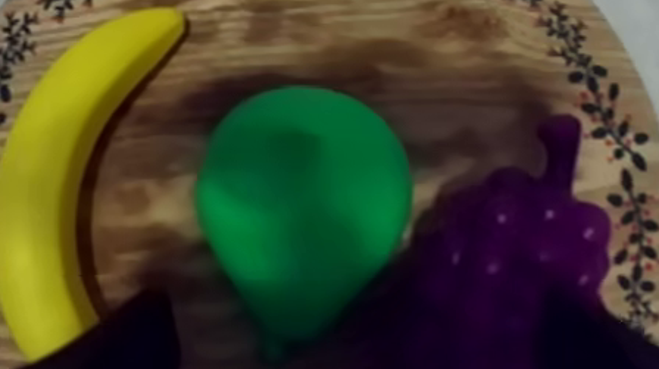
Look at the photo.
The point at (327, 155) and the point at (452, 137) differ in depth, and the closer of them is the point at (327, 155).
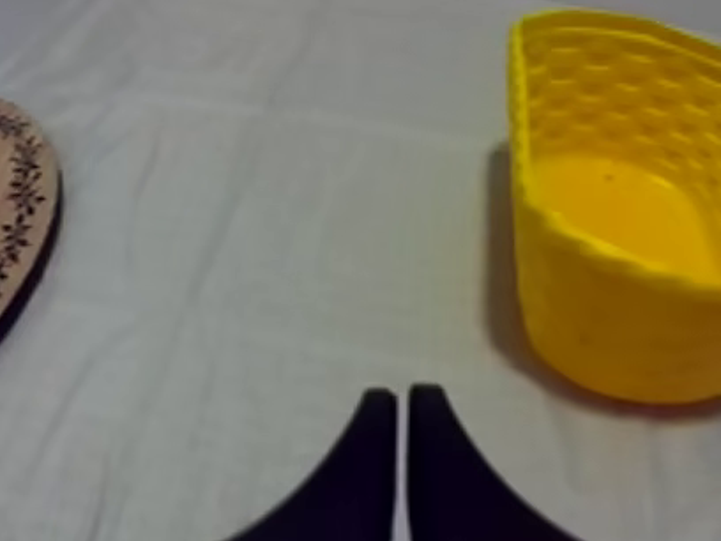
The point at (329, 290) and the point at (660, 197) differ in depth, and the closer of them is the point at (329, 290).
